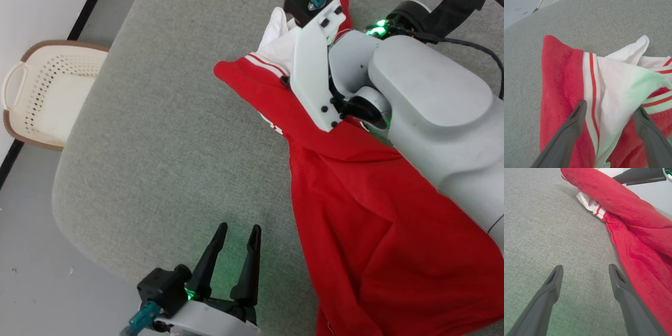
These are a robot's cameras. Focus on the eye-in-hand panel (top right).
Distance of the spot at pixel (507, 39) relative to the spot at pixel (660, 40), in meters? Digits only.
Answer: 0.325
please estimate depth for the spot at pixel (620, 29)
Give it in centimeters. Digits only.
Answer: 20.5
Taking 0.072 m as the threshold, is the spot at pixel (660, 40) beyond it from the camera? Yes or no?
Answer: yes
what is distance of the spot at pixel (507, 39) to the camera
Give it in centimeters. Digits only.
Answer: 29.1
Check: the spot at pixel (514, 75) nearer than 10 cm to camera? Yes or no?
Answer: no
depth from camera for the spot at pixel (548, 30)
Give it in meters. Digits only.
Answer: 0.258
